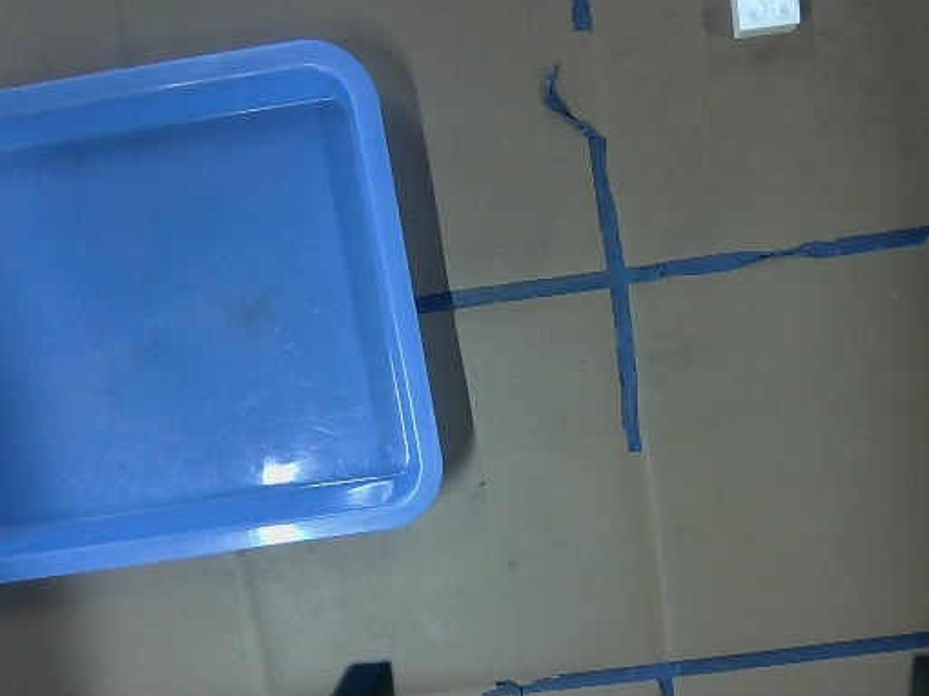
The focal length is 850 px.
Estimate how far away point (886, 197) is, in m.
0.471
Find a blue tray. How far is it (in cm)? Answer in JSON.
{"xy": [214, 376], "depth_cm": 49.3}
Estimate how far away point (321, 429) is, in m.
0.497
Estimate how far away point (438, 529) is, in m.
0.505
